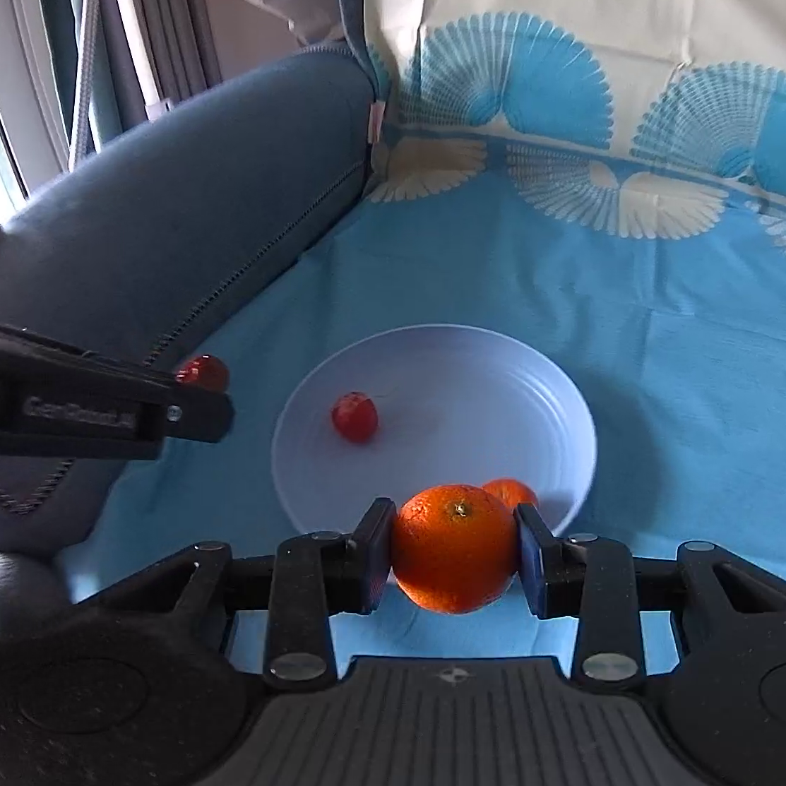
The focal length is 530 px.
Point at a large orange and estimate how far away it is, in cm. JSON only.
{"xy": [454, 546], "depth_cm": 12.1}
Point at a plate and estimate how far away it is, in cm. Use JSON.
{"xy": [461, 383], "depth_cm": 36.8}
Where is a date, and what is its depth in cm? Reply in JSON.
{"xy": [203, 371], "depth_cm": 18.5}
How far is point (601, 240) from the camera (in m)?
0.504
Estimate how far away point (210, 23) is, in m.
0.778
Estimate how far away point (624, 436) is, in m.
0.343
